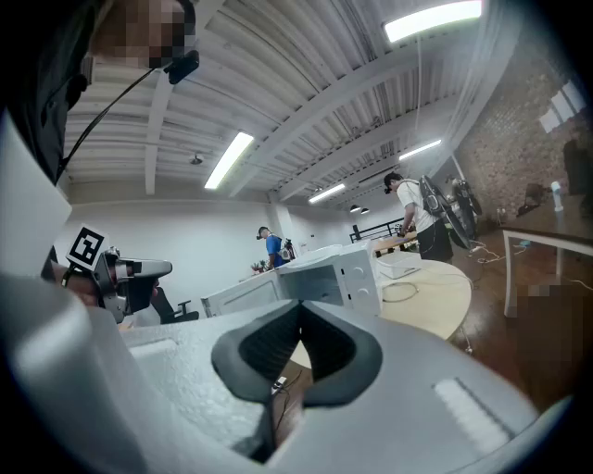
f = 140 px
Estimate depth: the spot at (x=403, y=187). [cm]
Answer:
approximately 106.2 centimeters
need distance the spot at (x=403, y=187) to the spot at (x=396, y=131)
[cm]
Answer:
approximately 181.6 centimeters
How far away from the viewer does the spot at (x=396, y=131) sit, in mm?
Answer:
approximately 1869 millimeters
